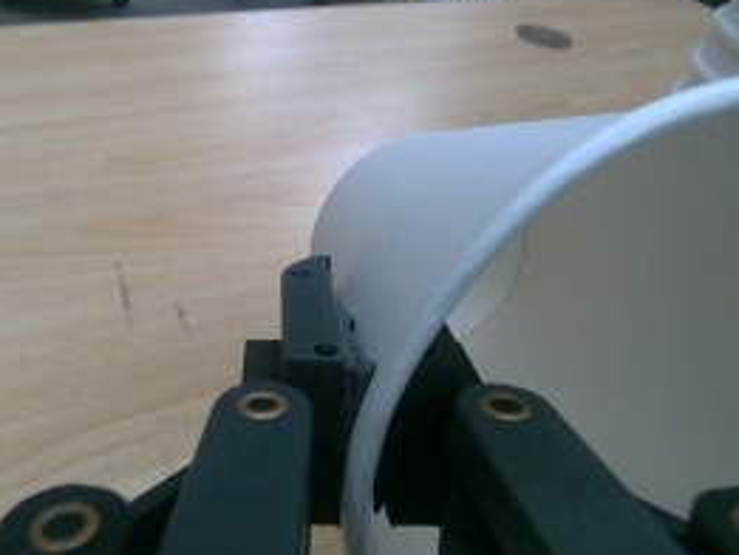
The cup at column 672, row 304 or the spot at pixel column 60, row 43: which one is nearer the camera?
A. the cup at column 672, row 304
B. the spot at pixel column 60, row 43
A. the cup at column 672, row 304
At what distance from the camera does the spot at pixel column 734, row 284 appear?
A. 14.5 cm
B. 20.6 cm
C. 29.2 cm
A. 14.5 cm
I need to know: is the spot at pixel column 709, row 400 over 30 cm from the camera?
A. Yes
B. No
B. No
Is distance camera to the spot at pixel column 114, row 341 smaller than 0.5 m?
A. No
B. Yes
B. Yes
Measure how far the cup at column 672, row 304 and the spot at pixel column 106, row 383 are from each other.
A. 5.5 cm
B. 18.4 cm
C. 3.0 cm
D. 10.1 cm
B. 18.4 cm
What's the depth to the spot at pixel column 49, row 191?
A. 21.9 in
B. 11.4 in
B. 11.4 in
